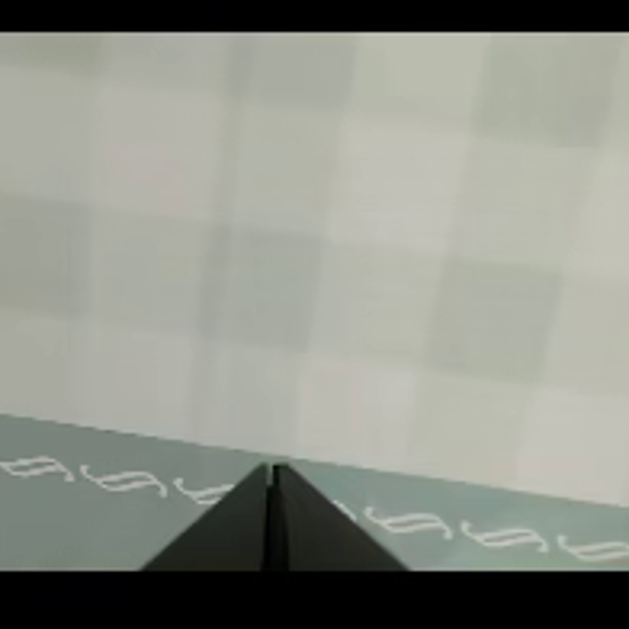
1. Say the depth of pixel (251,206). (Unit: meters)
0.252 m
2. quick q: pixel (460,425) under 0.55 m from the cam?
yes
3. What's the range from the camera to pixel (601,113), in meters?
0.246 m
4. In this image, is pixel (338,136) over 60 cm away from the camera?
no
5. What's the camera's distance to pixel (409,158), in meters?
0.248 m
